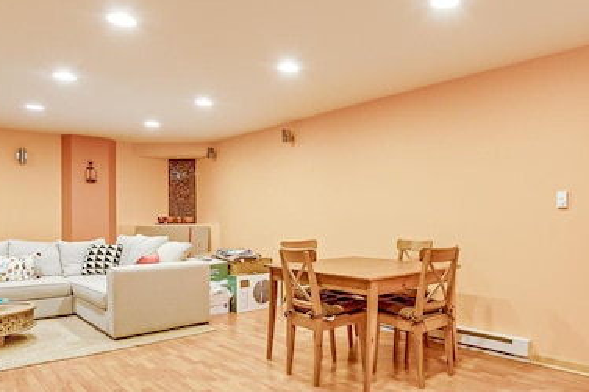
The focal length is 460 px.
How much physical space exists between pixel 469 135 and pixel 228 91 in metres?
2.33

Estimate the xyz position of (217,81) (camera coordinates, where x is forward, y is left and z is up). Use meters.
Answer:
(4.34, 0.64, 1.01)

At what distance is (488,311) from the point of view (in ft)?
11.4

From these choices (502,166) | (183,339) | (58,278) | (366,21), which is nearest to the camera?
(366,21)

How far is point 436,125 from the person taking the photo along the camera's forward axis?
156 inches

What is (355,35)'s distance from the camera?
305 cm

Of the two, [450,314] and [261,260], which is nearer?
[450,314]

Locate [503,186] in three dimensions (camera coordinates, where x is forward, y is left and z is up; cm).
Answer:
(340, -166, 8)

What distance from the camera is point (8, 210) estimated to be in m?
7.03

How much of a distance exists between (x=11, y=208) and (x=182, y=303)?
3.73 metres

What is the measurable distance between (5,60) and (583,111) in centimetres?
426

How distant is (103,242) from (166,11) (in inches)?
168

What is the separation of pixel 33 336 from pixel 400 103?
397cm

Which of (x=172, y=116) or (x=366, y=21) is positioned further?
(x=172, y=116)

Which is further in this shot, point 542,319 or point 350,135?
point 350,135

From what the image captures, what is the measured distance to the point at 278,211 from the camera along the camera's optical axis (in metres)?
6.08

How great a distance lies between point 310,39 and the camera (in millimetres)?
3188

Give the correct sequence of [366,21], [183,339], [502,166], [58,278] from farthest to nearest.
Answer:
[58,278]
[183,339]
[502,166]
[366,21]

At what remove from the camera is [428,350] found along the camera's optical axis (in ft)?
11.8

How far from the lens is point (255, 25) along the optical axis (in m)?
3.02

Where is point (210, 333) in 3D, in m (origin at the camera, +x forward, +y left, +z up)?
(4.47, 0.76, -1.30)

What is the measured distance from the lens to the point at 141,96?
4.92 m

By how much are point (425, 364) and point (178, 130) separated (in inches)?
192
